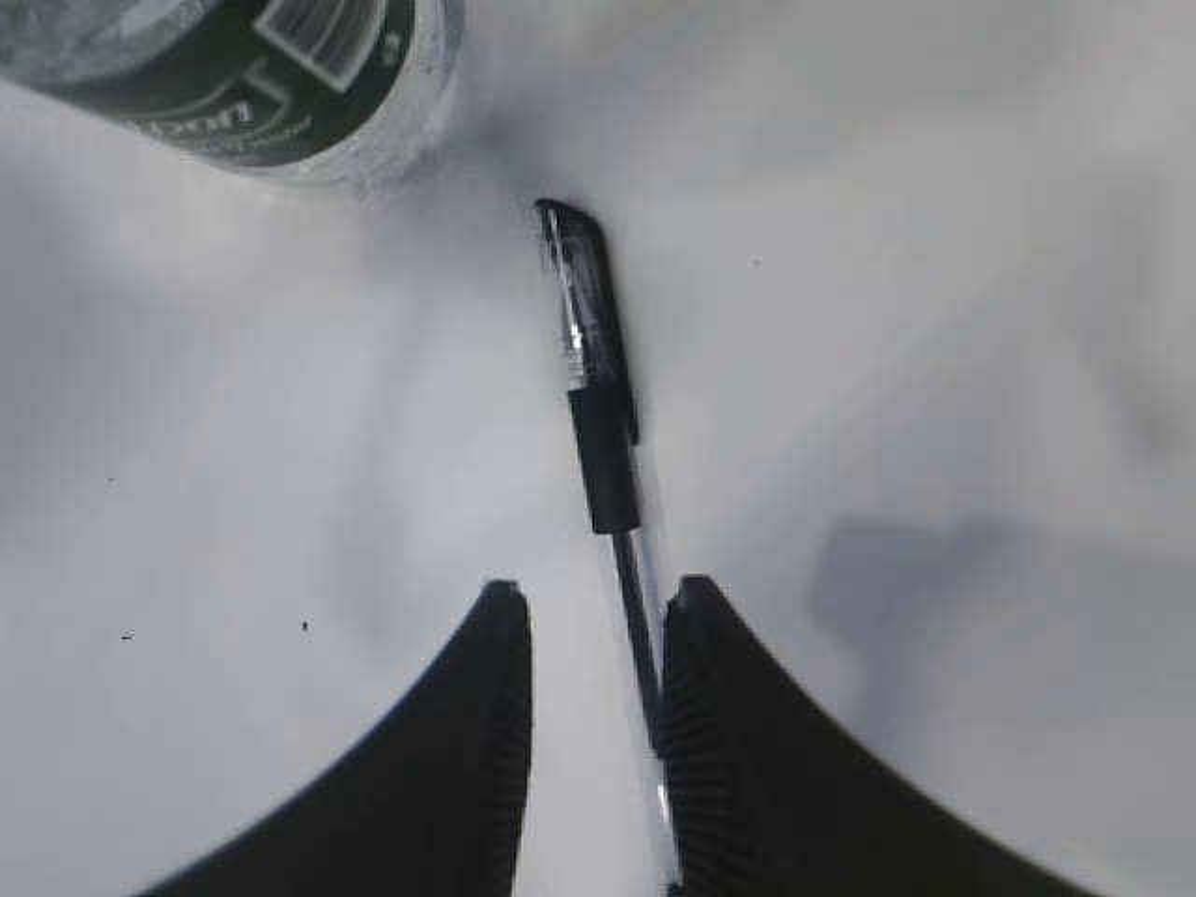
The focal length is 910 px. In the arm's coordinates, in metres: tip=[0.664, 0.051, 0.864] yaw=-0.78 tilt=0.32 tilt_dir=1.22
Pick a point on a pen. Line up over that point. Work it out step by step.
Pen: at (595, 402)
Where the gripper would land: (630, 496)
Gap right in the picture ≈ -0.008 m
Gap up in the picture ≈ 0.019 m
Picture right, in the arm's axes = (cos(yaw), sin(yaw)) = (cos(-0.78), sin(-0.78)) = (0.711, -0.703)
Picture up, in the arm's axes = (-sin(yaw), cos(yaw)) = (0.703, 0.711)
Move = gap right × picture right + gap up × picture up = -0.008 × (0.711, -0.703) + 0.019 × (0.703, 0.711) = (0.008, 0.019) m
Target = tip + move = (0.664, 0.051) + (0.008, 0.019) = (0.672, 0.070) m
Distance to move = √(0.008² + 0.019²) = 0.021 m
Already lined up (within 0.02 m)? 0.021 ≥ 0.02, so no
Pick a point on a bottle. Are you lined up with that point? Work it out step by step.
Bottle: at (243, 75)
Where the gripper would land: (630, 496)
Gap right in the picture ≈ -0.053 m
Gap up in the picture ≈ 0.072 m
Picture right, in the arm's axes = (cos(yaw), sin(yaw)) = (cos(-0.78), sin(-0.78)) = (0.711, -0.703)
Picture up, in the arm's axes = (-sin(yaw), cos(yaw)) = (0.703, 0.711)
Move = gap right × picture right + gap up × picture up = -0.053 × (0.711, -0.703) + 0.072 × (0.703, 0.711) = (0.013, 0.088) m
Target = tip + move = (0.664, 0.051) + (0.013, 0.088) = (0.677, 0.139) m
Distance to move = √(0.013² + 0.088²) = 0.089 m
Lined up (within 0.02 m)? 0.089 ≥ 0.02, so no
